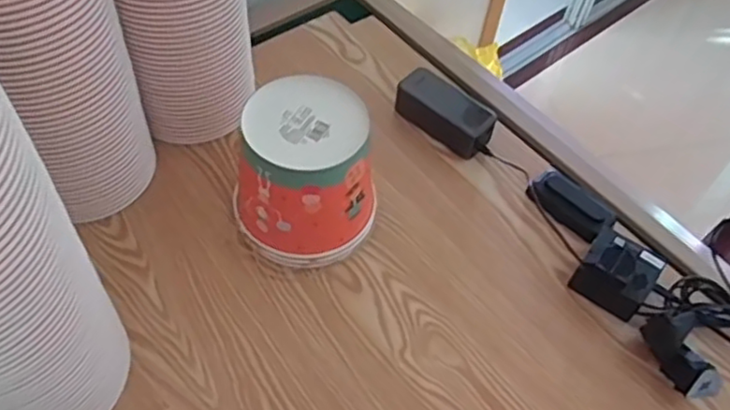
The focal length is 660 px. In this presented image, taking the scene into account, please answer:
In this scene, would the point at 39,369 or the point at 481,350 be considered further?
the point at 481,350

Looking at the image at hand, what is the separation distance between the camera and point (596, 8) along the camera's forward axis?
2199 mm

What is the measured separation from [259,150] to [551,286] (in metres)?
0.369

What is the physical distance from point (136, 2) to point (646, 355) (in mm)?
649

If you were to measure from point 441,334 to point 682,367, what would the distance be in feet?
0.792

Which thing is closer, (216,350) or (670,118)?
(216,350)

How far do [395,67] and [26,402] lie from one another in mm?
628

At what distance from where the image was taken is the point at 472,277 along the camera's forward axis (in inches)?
29.52

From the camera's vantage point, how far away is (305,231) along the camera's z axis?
697 mm

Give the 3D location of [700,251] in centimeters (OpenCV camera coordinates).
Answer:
(41.9, 5.8, 82.2)

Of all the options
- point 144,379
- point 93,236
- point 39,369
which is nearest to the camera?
point 39,369

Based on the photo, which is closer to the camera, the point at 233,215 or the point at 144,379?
the point at 144,379

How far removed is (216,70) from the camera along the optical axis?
2.549ft

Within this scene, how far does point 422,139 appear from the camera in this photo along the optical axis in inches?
34.05

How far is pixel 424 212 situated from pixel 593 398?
280 mm

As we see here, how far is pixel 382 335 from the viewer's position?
69.8 cm

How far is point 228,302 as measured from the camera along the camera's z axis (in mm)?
709

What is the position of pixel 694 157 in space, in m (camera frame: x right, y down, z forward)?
(1.094, -0.157, 2.184)

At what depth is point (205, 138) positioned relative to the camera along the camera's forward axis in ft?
2.724

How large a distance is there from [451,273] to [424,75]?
262mm

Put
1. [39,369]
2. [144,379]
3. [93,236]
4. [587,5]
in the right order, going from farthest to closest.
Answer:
[587,5]
[93,236]
[144,379]
[39,369]

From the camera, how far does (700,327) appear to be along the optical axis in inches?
28.58

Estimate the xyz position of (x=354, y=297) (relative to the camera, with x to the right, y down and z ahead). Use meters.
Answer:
(-0.012, 0.101, 0.719)
